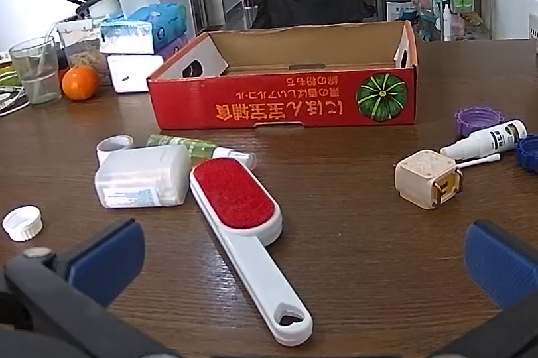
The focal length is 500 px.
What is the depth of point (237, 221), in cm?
37.6
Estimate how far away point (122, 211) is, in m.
0.447
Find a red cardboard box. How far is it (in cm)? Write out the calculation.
Location: (347, 72)
Opposite edges: (148, 79), (416, 72)
Span in the image = sqrt((416 - 148)^2 + (79 - 72)^2) = 268 px
Actual span ≈ 32.2 cm
Depth = focal length * actual span / span in the image = 500 * 32.2 / 268 = 60.1 cm
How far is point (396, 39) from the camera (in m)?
0.749
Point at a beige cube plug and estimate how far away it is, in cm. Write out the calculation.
Location: (428, 177)
Opposite edges: (399, 193), (456, 164)
Span in the image = sqrt((456 - 399)^2 + (193 - 164)^2) = 64 px
Actual span ≈ 5.5 cm
Depth = focal length * actual span / span in the image = 500 * 5.5 / 64 = 43.0 cm
